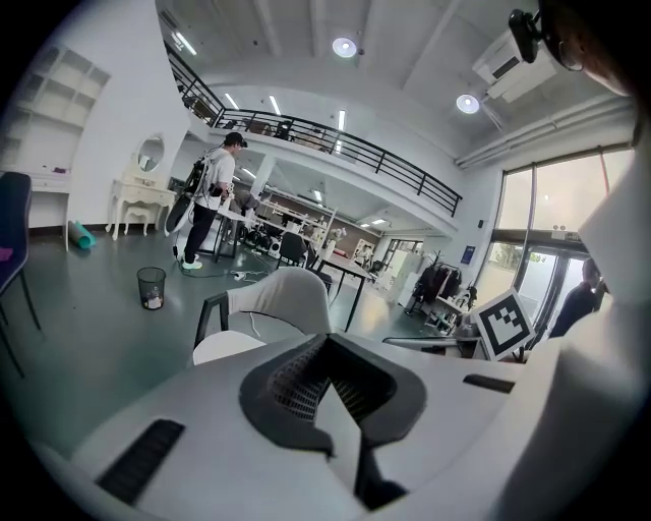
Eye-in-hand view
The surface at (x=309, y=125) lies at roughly 347.1 centimeters from the camera.
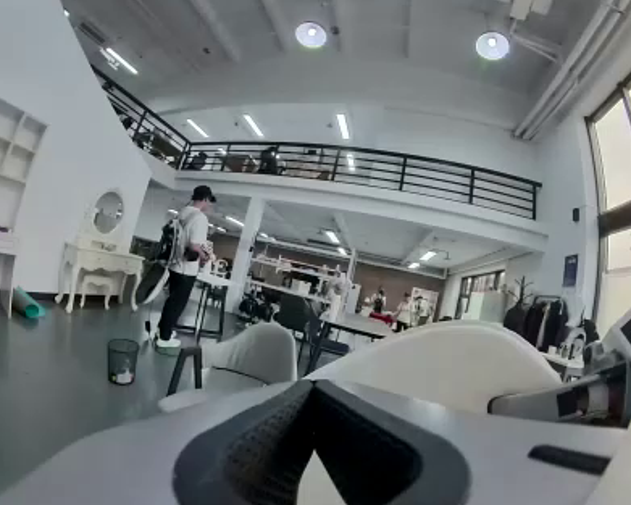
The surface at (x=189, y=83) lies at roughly 579.8 centimeters from the camera.
